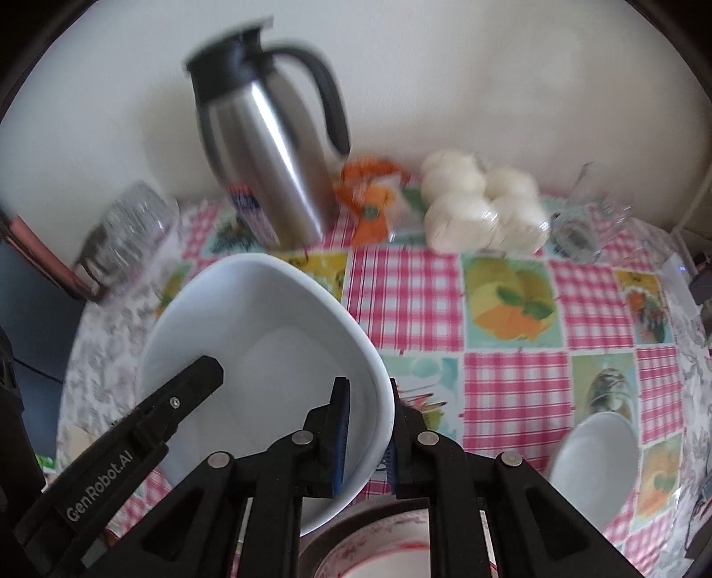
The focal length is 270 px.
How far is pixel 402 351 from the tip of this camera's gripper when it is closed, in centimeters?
13.9

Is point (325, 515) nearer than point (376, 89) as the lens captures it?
Yes

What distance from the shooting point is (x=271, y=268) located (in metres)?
0.10

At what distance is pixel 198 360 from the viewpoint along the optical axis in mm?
124

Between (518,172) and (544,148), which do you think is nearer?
(518,172)

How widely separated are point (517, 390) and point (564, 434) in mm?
76

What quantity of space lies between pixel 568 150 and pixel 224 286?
49.0 cm

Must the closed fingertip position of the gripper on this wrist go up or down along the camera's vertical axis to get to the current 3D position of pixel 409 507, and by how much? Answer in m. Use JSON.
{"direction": "down", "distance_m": 0.097}

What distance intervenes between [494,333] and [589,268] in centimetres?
18.9

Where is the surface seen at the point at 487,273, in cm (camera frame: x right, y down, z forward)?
(14.2, -4.5, 28.2)

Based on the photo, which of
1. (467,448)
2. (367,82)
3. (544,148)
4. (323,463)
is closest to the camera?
(323,463)

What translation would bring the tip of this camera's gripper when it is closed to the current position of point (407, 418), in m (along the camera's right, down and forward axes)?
(0.015, 0.000, -0.041)

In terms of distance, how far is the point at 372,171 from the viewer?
1.068 ft

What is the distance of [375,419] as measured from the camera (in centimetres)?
8.5

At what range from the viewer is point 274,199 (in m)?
0.26

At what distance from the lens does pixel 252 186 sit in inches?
9.53

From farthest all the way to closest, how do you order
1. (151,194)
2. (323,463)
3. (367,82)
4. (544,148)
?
(151,194) > (544,148) > (367,82) > (323,463)

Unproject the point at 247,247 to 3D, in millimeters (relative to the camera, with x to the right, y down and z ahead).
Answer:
(-161, -93, 357)

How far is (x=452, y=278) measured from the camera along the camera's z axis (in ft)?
0.94

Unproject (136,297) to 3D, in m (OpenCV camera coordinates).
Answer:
(-0.392, -0.028, 0.360)

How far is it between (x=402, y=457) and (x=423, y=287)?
0.759 feet

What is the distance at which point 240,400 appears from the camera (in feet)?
0.47

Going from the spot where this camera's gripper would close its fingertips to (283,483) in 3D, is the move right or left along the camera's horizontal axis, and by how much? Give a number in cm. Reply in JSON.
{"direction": "left", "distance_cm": 2.1}

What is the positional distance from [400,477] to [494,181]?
1.021 feet

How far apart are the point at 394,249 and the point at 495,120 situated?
252 mm

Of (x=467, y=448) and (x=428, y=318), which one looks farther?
(x=428, y=318)

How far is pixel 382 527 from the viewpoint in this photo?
154 millimetres
